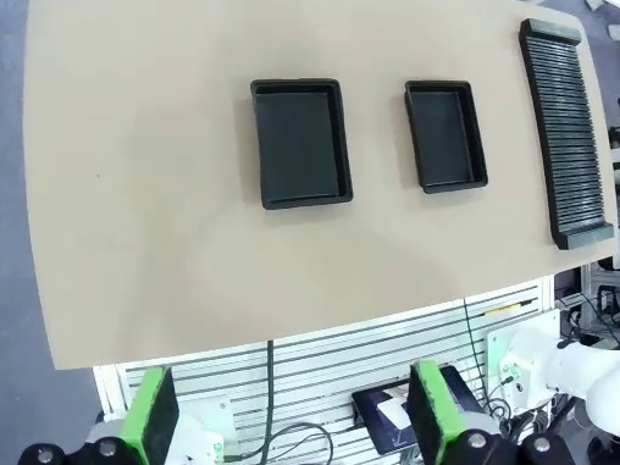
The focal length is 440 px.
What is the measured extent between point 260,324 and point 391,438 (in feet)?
1.13

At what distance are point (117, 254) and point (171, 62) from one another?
0.29 m

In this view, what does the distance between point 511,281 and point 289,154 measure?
0.49 metres

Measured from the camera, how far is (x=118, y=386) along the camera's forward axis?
0.71 metres

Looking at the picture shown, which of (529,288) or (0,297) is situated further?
(0,297)

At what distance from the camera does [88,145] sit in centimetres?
57.0

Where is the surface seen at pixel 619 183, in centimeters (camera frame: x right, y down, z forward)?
(165.8, -26.4, 193.4)

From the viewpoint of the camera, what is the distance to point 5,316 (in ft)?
4.17

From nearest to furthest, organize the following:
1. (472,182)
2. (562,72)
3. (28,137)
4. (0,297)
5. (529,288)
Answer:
(28,137) < (472,182) < (562,72) < (529,288) < (0,297)

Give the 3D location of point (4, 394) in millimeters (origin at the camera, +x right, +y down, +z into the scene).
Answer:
(-1126, 601, 1267)

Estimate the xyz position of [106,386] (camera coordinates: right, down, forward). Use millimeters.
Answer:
(-368, 280, 708)

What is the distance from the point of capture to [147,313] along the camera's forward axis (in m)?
0.60

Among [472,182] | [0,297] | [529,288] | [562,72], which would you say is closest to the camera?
[472,182]

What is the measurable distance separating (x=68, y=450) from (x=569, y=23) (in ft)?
6.86

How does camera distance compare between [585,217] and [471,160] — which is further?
[585,217]

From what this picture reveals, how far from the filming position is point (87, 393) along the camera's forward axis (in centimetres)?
136.3

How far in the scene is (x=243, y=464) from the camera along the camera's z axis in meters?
0.76

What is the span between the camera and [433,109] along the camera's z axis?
0.73 m

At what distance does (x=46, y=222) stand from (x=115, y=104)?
0.20 m

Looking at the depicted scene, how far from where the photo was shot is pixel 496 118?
2.534 ft

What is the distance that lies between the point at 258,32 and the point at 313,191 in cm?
26.7

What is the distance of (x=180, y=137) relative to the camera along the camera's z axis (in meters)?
0.61

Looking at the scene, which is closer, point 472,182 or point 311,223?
point 311,223
